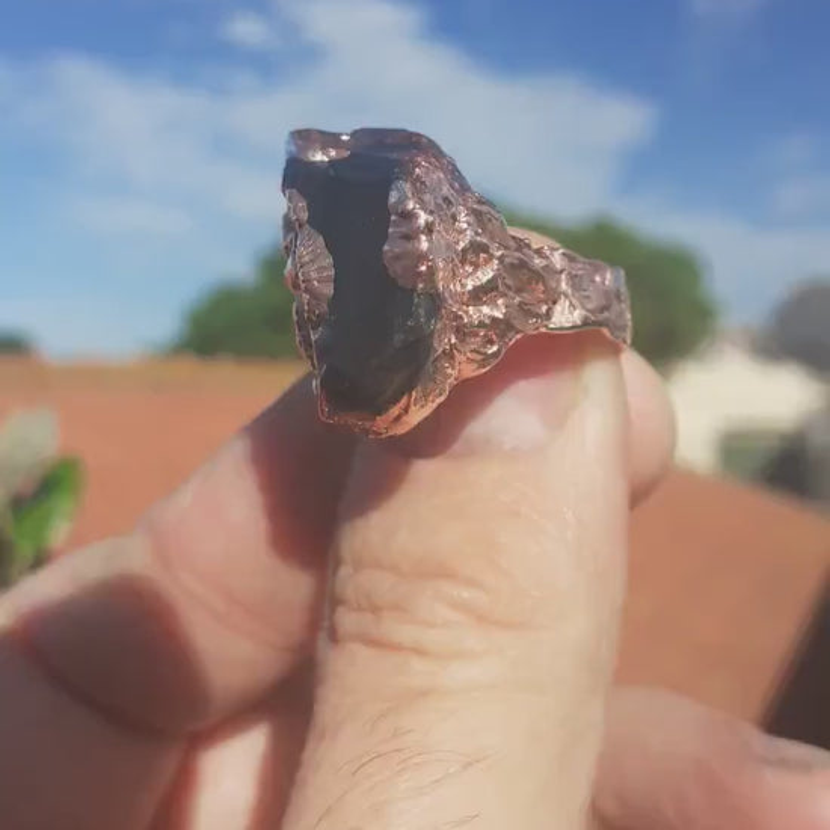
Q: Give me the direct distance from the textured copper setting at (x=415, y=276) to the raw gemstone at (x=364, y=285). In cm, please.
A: 0.4 cm
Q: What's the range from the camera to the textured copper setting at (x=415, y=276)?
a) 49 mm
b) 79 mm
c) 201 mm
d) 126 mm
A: d
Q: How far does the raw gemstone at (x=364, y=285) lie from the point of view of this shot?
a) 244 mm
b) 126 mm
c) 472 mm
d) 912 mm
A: b
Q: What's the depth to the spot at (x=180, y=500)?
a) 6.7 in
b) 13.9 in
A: a
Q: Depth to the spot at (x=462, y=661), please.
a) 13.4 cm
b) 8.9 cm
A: a
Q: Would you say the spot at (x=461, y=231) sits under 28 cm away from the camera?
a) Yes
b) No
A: a
